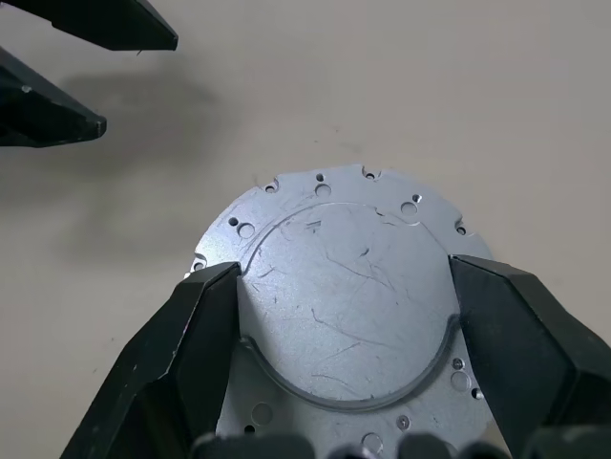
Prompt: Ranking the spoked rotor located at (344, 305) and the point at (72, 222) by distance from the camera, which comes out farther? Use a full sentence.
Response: Of the pair the spoked rotor located at (344, 305) and the point at (72, 222), the one farther out is the point at (72, 222).

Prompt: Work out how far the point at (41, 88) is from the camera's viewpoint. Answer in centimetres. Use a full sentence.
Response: From the viewpoint of this photo, the point at (41, 88) is 10 cm away.

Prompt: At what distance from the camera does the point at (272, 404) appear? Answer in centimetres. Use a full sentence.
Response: Along the camera's viewing axis, the point at (272, 404) is 9 cm out.

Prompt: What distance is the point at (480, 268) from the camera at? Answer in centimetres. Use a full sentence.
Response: The point at (480, 268) has a depth from the camera of 9 cm.

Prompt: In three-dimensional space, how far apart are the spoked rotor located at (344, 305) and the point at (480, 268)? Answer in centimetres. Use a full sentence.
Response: The distance separating the spoked rotor located at (344, 305) and the point at (480, 268) is roughly 3 cm.

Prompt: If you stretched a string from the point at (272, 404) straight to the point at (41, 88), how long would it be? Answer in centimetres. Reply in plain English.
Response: Straight-line distance, the point at (272, 404) to the point at (41, 88): 10 cm.

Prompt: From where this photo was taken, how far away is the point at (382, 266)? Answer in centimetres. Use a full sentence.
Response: The point at (382, 266) has a depth from the camera of 10 cm.

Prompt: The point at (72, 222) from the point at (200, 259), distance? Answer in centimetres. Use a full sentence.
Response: Taking depth into account, the point at (72, 222) and the point at (200, 259) are 8 cm apart.

